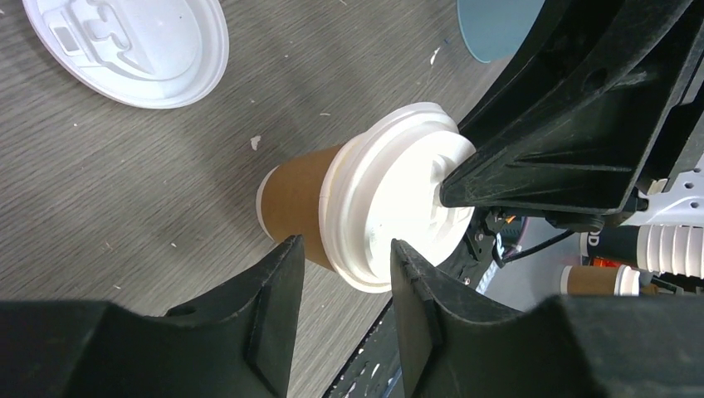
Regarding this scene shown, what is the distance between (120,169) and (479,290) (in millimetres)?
402

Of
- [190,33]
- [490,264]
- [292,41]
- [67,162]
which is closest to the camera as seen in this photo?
[67,162]

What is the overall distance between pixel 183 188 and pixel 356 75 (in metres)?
0.169

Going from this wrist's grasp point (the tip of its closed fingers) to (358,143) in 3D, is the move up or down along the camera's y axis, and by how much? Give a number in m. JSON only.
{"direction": "up", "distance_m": 0.043}

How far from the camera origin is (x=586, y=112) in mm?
146

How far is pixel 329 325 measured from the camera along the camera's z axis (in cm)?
29.0

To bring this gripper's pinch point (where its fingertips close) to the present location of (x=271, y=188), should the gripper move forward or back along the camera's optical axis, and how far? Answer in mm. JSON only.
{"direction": "forward", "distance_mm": 78}

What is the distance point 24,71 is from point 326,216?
0.503 feet

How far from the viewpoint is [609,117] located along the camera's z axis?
0.487 ft

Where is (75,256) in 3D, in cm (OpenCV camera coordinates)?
(-13.8, 2.8, 17.7)

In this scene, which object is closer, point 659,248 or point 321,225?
point 321,225

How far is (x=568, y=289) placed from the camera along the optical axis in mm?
640

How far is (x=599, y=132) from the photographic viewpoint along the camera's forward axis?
153 millimetres

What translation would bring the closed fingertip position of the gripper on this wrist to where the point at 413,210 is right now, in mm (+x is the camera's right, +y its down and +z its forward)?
(32, -14, 19)

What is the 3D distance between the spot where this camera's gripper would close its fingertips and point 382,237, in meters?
0.020

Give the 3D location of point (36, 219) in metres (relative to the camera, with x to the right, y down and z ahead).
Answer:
(-0.148, 0.008, 0.167)

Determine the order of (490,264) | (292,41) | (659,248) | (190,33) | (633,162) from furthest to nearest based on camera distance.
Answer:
1. (659,248)
2. (490,264)
3. (292,41)
4. (190,33)
5. (633,162)

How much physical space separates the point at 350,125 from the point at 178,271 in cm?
17.1

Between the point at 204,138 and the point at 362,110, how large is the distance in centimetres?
13.9

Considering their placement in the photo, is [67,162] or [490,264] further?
[490,264]

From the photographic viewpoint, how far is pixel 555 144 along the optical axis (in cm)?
15.7

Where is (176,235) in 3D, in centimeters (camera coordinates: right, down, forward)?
(-10.3, 2.0, 20.9)

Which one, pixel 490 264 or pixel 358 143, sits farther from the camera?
pixel 490 264

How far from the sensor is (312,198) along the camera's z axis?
0.180 meters

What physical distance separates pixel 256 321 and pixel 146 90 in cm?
16.5

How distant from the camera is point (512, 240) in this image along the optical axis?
50.5cm

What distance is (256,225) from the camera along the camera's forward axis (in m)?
0.243
